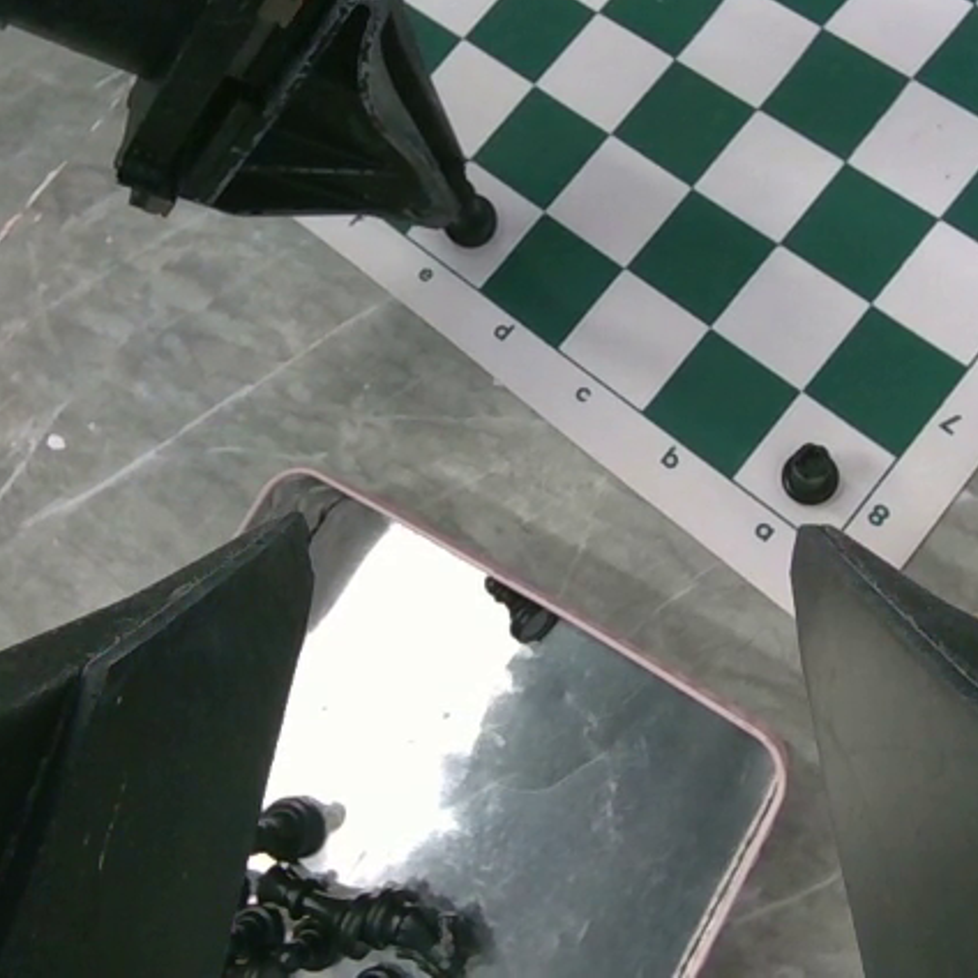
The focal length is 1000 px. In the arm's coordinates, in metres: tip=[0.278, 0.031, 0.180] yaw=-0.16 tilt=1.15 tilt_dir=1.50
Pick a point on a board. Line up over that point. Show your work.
Board: at (849, 100)
Going straight down, the gripper lands at: (673, 625)
Gap right in the picture ≈ 0.065 m
Gap up in the picture ≈ 0.178 m
Picture right, in the arm's axes = (cos(yaw), sin(yaw)) = (cos(-0.16), sin(-0.16)) = (0.987, -0.159)
Picture up, in the arm's axes = (-sin(yaw), cos(yaw)) = (0.159, 0.987)
Move = gap right · picture right + gap up · picture up = 0.065 · (0.987, -0.159) + 0.178 · (0.159, 0.987) = (0.092, 0.165) m
Goal = tip + move = (0.278, 0.031) + (0.092, 0.165) = (0.370, 0.196) m
Distance to move = √(0.092² + 0.165²) = 0.189 m
Lined up already (within 0.02 m)? 0.189 ≥ 0.02, so no
